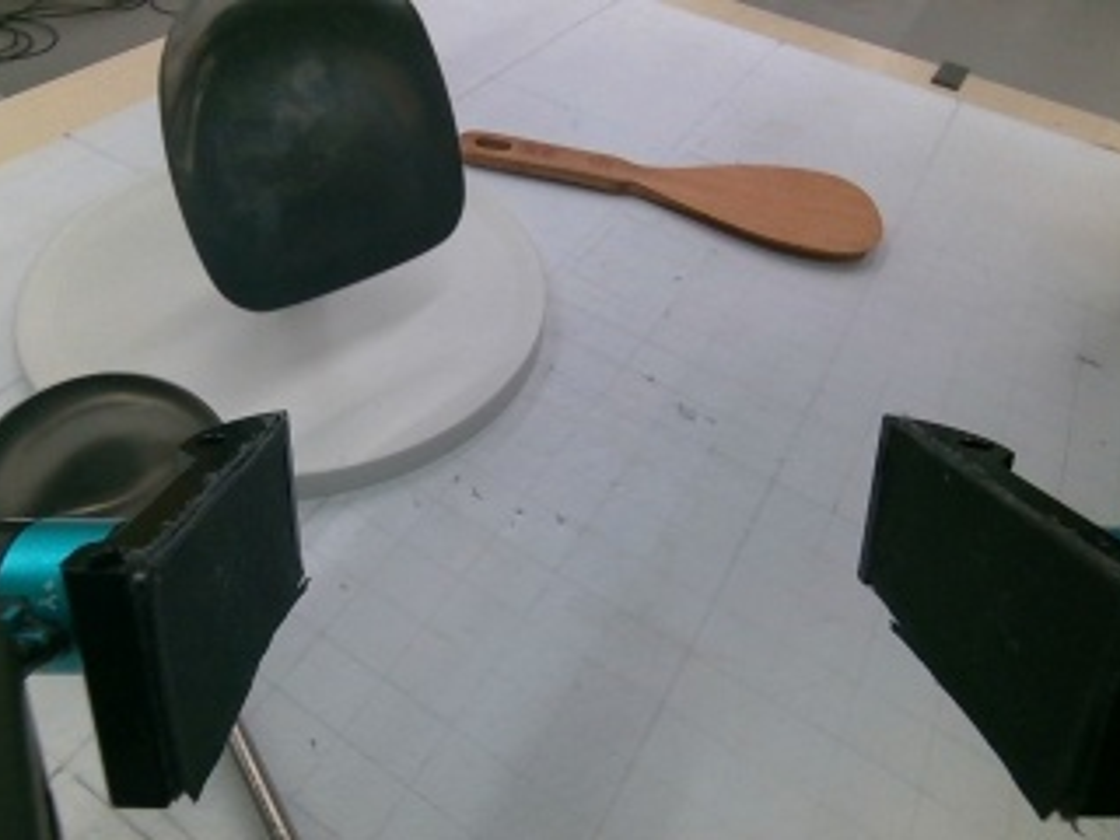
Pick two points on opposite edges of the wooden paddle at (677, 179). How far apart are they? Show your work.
Physical size ≈ 20.5 cm
Edge pixels: (492, 133), (880, 230)
Size in the image = √((880 − 492)² + (230 − 133)²) = 400 px
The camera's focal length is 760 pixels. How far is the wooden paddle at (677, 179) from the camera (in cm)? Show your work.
Depth = focal length × physical size / size in the image = 760 × 20.5 / 400 = 39.0 cm
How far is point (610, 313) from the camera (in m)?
0.33
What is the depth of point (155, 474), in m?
0.22
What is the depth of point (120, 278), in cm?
30.5
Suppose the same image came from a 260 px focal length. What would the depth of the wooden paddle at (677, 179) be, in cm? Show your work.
Depth = focal length × physical size / size in the image = 260 × 20.5 / 400 = 13.3 cm
